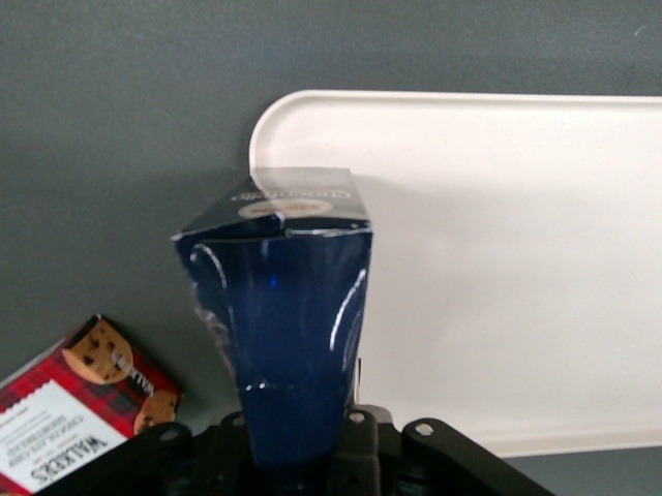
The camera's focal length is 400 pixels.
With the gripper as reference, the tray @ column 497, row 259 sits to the right.
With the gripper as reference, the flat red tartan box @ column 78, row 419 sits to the left.
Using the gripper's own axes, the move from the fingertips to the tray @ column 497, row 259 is 0.12 m right, 0.03 m up and 0.09 m forward.
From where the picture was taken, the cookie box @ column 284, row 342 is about 0.08 m away.
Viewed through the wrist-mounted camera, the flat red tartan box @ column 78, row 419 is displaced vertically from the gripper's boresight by 0.04 m down.
